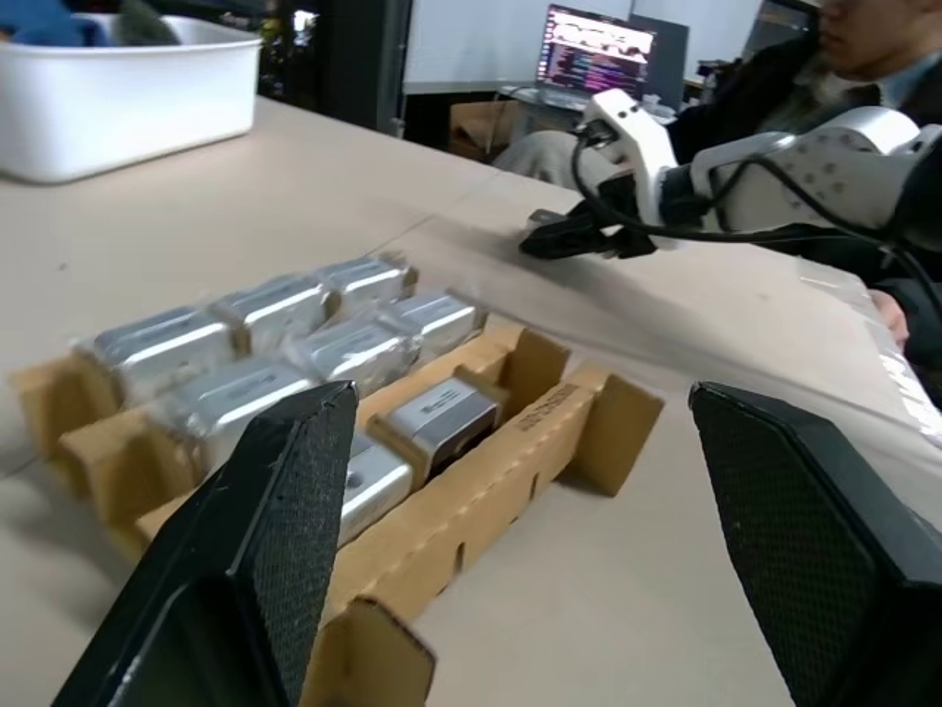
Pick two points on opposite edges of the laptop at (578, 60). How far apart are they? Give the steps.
True size ≈ 28.1 cm
Opposite edges: (540, 52), (647, 75)
Apparent size = √((647 - 540)² + (75 - 52)²) = 109 px
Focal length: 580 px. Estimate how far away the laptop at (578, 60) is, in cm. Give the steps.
Depth = focal length × true size / apparent size = 580 × 28.1 / 109 = 149.5 cm
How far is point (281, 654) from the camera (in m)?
0.065
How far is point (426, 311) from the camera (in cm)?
25.3
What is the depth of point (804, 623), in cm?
6.9
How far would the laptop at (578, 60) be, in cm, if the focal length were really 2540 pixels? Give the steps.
Depth = focal length × true size / apparent size = 2540 × 28.1 / 109 = 654.8 cm
